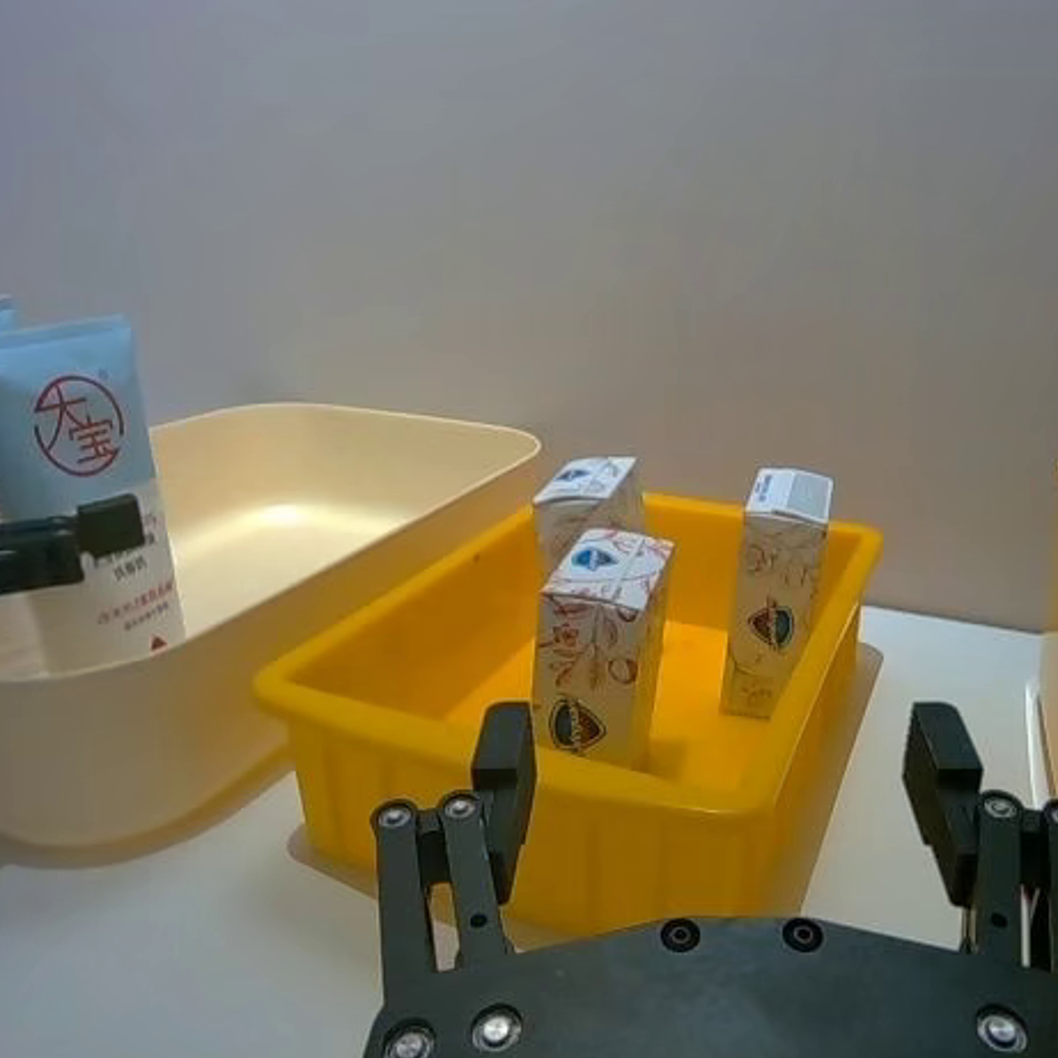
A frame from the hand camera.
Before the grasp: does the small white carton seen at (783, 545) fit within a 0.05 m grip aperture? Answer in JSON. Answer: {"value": true}
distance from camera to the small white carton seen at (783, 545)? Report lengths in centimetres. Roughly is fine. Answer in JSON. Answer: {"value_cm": 37}
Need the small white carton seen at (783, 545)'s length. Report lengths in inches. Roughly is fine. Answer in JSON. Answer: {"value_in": 4}
